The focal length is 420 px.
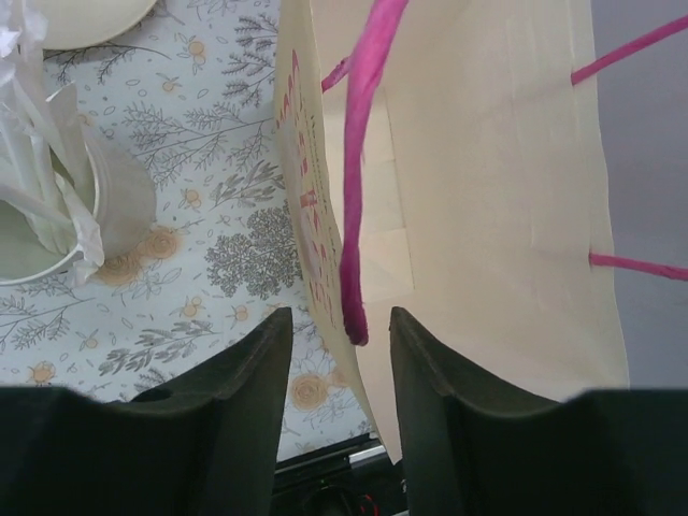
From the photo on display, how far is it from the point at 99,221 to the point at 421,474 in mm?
227

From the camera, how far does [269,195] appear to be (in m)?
0.40

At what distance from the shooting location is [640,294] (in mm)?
342

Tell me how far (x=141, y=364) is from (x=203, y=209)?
6.14 inches

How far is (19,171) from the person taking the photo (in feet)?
0.69

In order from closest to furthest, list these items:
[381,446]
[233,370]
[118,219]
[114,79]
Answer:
[233,370] < [118,219] < [114,79] < [381,446]

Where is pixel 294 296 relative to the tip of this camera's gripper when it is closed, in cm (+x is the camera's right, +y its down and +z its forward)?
(-4.8, 1.4, 26.7)

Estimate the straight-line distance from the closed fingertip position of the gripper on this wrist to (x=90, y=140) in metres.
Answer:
0.18

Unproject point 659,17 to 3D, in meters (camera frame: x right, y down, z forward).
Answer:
(0.212, -0.165, 0.282)

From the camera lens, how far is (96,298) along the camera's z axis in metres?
0.38

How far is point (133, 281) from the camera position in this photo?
38.1 centimetres

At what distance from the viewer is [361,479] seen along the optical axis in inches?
17.70

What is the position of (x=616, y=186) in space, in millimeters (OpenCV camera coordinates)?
(222, -62, 341)

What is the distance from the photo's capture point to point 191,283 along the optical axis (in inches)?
15.48

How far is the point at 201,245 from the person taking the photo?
1.285 feet

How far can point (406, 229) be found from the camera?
402 millimetres

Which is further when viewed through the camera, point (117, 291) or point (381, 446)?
point (381, 446)

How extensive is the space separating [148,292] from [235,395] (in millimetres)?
349

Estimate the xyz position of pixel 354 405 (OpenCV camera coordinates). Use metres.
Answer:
(0.010, 0.150, 0.443)

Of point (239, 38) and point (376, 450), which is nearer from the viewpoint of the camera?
point (239, 38)

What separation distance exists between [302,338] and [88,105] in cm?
28.3

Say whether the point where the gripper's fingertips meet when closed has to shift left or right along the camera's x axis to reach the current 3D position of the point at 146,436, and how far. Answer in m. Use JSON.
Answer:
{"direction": "left", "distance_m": 0.020}

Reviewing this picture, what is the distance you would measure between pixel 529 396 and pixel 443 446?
2.0cm

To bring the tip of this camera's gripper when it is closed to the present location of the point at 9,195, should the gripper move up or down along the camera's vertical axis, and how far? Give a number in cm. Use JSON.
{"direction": "up", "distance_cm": 4.9}

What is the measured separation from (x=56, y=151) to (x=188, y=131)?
19.9 cm

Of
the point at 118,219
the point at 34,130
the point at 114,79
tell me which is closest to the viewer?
the point at 34,130
